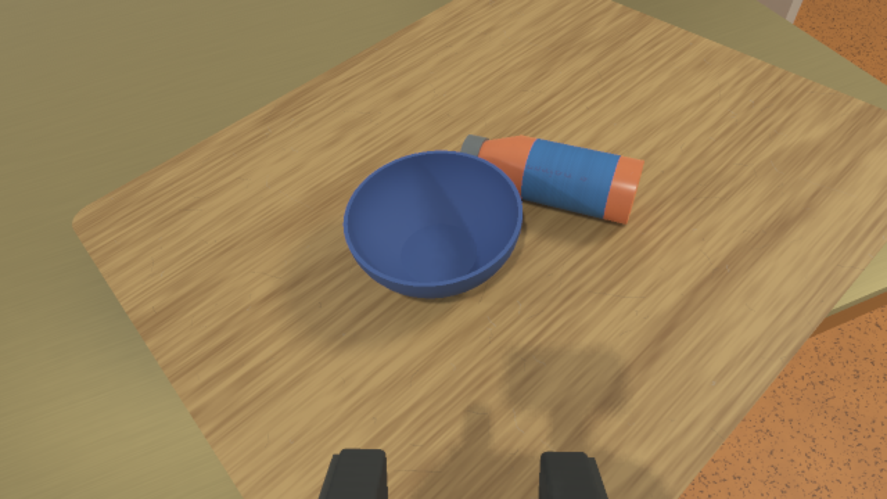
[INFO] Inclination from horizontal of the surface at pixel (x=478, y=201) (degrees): 50
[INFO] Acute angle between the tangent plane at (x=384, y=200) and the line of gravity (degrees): 30
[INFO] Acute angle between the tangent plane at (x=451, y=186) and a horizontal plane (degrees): 55
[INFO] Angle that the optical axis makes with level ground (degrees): 52
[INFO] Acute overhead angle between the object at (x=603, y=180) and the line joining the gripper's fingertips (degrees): 22
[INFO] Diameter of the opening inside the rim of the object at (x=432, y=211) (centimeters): 10.5
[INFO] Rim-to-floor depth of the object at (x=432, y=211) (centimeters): 4.2
